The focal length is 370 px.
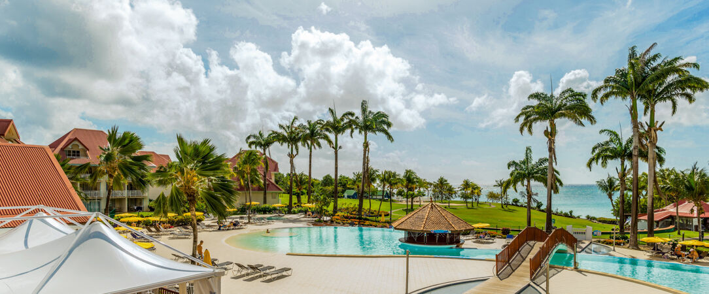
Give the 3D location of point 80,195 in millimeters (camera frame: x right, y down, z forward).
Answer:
(-22843, 4066, 31156)

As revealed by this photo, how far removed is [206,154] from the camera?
1727 centimetres

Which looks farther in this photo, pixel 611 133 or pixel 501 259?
pixel 611 133

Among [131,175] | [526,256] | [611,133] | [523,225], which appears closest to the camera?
[526,256]

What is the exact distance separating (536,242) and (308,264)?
14.3 m

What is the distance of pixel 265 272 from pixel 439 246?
1577 centimetres

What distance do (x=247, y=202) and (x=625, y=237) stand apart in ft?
153

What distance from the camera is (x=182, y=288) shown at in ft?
30.9

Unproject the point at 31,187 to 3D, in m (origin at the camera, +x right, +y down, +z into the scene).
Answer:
(-14.85, 1.85, 17.17)

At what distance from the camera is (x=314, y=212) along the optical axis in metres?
51.5

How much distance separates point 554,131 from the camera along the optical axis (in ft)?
110

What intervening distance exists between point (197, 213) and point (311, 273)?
83.7 ft

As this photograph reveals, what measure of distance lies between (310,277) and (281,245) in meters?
11.6

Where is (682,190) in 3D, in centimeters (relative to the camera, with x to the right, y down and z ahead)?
(2984, 396, 3397)

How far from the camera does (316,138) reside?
50125mm

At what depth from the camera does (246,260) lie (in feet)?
71.9

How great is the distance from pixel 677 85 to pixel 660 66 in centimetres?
193

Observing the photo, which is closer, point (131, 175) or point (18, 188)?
point (18, 188)

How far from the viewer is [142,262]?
7625 millimetres

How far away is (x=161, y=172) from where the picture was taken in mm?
17172

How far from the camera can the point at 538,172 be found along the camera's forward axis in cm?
3938

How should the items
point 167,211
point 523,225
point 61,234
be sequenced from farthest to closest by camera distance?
point 523,225 > point 167,211 > point 61,234

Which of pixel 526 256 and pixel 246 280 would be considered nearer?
pixel 246 280
